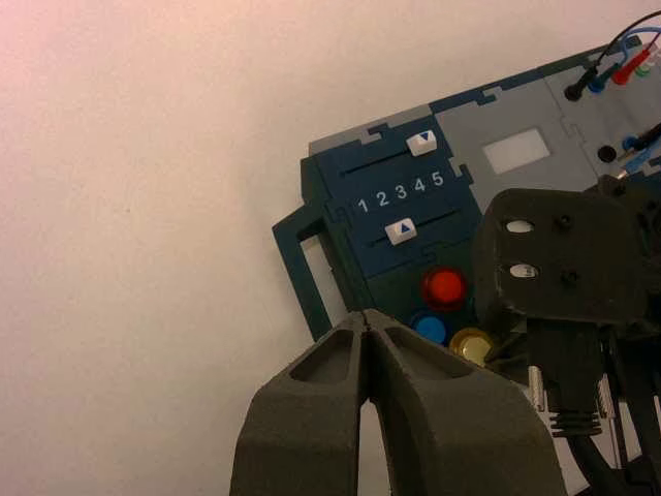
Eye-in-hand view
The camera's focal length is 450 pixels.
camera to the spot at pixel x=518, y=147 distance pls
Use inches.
The camera is 13.4 in from the spot at pixel x=518, y=147.
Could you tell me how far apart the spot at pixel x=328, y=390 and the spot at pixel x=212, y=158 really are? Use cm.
It comes to 36.4 cm.
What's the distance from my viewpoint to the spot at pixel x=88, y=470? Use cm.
Depth: 35.0 cm.
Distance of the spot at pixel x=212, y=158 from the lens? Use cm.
41.5 cm.
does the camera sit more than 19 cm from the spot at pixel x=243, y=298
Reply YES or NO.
YES.
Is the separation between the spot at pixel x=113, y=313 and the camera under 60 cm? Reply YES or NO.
YES.
